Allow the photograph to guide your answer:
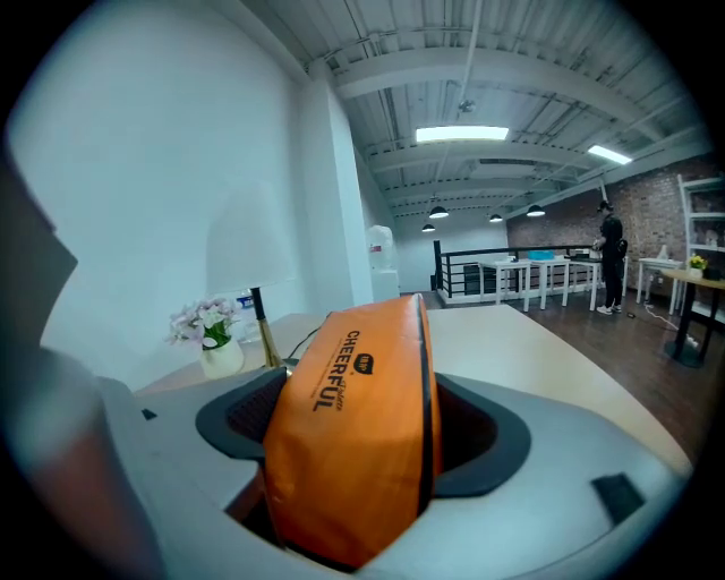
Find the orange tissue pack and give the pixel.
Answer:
[350, 441]

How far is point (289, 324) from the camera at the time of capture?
2.256 feet

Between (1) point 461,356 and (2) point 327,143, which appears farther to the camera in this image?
(2) point 327,143

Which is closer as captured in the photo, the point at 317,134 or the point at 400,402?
the point at 400,402

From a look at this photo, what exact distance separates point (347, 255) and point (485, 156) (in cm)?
331.5

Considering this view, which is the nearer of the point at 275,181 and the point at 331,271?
the point at 275,181

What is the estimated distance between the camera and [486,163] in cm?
248.4

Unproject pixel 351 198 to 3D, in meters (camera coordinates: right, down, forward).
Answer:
(-0.075, -0.688, 1.219)

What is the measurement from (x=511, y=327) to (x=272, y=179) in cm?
121.5

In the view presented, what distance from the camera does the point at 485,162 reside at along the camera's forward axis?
2487mm

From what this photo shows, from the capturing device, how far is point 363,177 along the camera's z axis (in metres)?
2.619

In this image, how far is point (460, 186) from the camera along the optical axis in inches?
142.90

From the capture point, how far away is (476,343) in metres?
0.368

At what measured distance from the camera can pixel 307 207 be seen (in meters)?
1.061

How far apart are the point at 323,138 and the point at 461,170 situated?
3.803m

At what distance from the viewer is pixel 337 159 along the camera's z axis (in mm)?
975

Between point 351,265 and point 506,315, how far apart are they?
2.866ft

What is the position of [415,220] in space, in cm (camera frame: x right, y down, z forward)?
(150.8, -192.8, 451.6)
